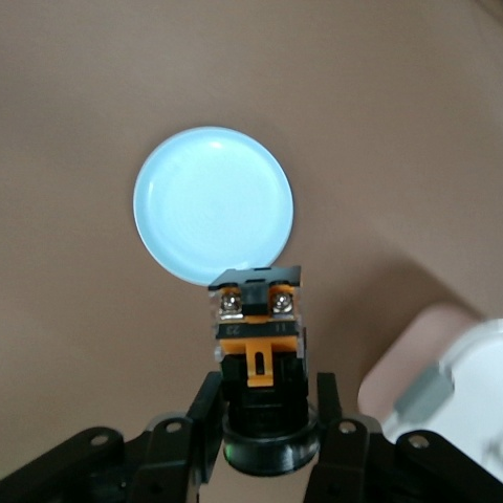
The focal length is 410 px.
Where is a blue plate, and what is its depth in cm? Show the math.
Location: (212, 191)
Edges: (136, 226), (286, 179)
Apparent span = sqrt((286 - 136)^2 + (226 - 179)^2) = 157 px
Real span ≈ 18.4 cm
Depth = focal length * real span / apparent span = 410 * 18.4 / 157 = 48.1 cm
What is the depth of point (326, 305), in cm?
53.8
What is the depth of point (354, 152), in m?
0.500
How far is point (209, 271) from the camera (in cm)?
50.5
